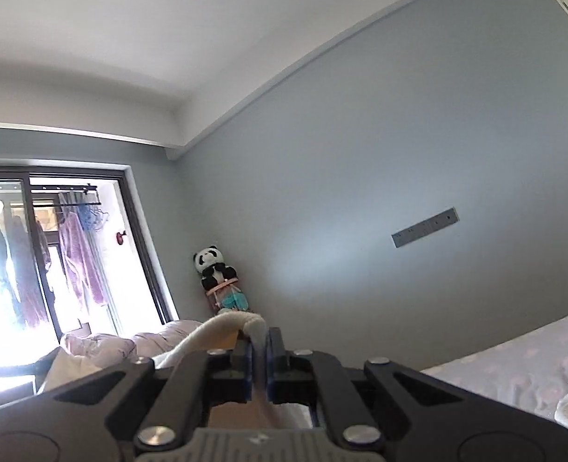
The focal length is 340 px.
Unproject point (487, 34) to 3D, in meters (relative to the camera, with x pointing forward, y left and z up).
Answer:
(1.754, -1.380, 1.326)

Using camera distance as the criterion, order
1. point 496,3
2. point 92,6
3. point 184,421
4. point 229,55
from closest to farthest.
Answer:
point 184,421 < point 92,6 < point 496,3 < point 229,55

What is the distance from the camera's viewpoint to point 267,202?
2.614 metres

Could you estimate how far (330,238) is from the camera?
93.32 inches

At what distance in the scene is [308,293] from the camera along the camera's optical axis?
2447 mm

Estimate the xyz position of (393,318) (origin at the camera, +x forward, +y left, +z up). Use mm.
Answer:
(2130, -718, -555)

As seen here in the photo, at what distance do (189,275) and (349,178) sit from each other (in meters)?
1.427

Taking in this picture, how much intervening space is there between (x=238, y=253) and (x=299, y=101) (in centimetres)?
127.0

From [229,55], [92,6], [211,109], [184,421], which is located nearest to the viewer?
[184,421]

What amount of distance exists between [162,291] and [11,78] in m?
1.895

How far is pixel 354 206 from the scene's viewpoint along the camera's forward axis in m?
2.283

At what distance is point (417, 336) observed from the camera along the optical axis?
2044 mm

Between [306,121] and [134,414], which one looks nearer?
[134,414]

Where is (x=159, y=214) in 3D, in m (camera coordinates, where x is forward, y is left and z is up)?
(2.663, 0.990, 0.143)

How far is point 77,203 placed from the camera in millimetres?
2778

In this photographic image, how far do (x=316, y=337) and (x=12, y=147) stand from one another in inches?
96.21

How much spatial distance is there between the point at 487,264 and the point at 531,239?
12.85 inches

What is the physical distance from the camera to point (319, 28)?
2.205 metres

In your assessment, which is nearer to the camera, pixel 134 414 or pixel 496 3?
pixel 134 414

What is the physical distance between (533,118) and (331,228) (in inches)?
62.04

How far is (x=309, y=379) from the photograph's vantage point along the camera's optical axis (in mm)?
89

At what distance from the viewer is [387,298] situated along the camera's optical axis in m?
2.159

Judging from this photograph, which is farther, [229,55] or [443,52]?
[229,55]
